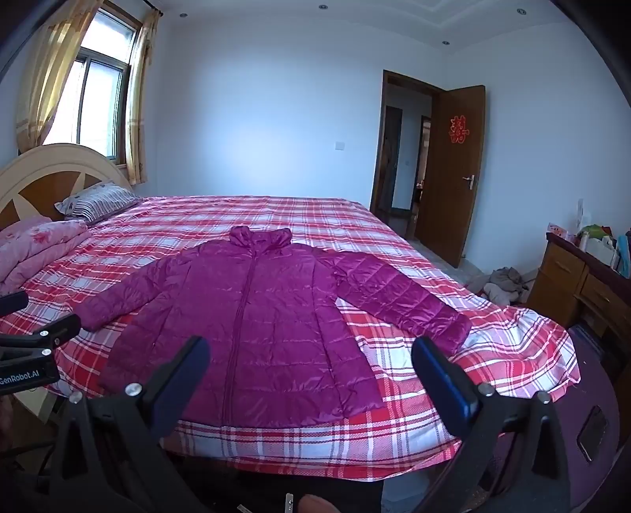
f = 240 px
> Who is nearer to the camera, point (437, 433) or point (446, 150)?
point (437, 433)
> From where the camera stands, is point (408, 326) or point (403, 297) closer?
point (408, 326)
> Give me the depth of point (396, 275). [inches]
21.1 inches
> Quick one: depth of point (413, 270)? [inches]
26.4 inches
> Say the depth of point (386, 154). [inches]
151.3 inches
